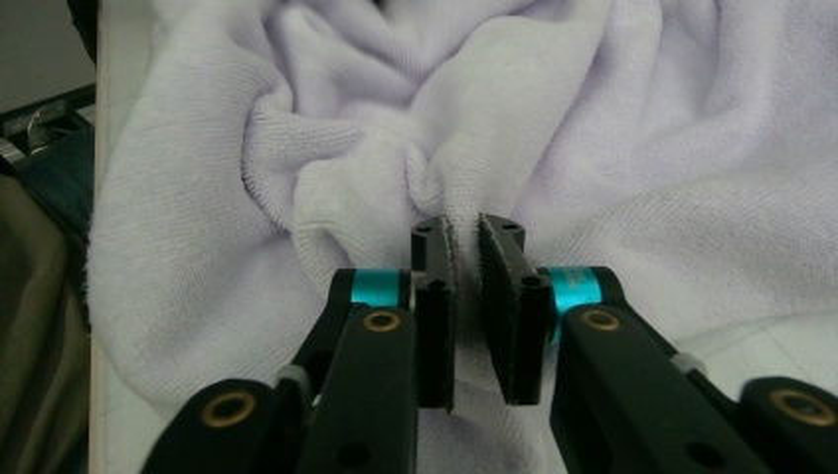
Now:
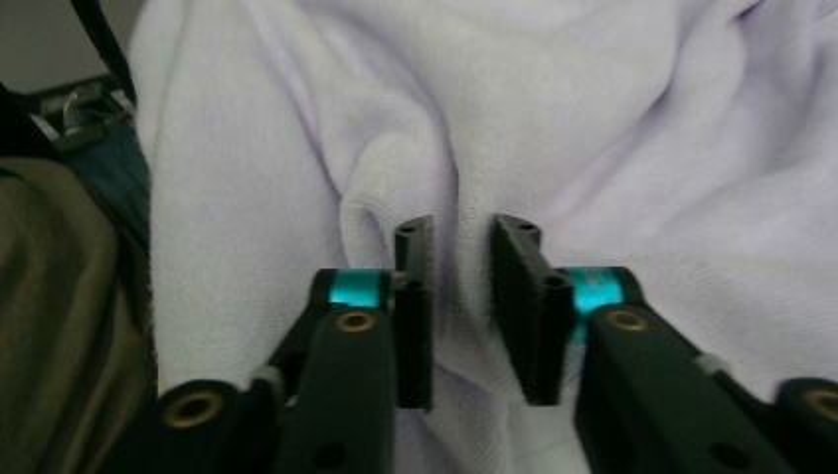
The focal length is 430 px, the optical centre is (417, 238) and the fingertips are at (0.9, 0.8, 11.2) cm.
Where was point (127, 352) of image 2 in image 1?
[79, 356]
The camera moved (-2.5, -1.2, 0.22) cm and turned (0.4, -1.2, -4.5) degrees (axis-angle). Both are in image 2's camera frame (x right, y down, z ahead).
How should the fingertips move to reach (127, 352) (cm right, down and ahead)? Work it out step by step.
Match in image 1: (79, 356)
Lens distortion: small
Without the rotation = (79, 356) rotated by (-0.4, 1.2, 4.5) degrees = (85, 331)
Disparity in x = 85 - 127 = -42 px
Pixels from centre = 85 - 417 = -332 px
Depth = (focal length × move right - pixels from centre × move ahead) / disparity = (430 × (-2.5) - (-332) × 0.22) / (-42) = (-1075 - (-73.04)) / (-42) = -1001.96 / (-42) = 23.9 cm
Right of the camera ≈ -16.2 cm
Down from the camera ≈ 6.5 cm
From the fingertips = (right, down, depth) - fingertips = (-16.2, 6.5, 23.9) - (0.9, 0.8, 11.2) = (-17.1, 5.7, 12.7) cm
Would the fingertips close on that exact spot? no
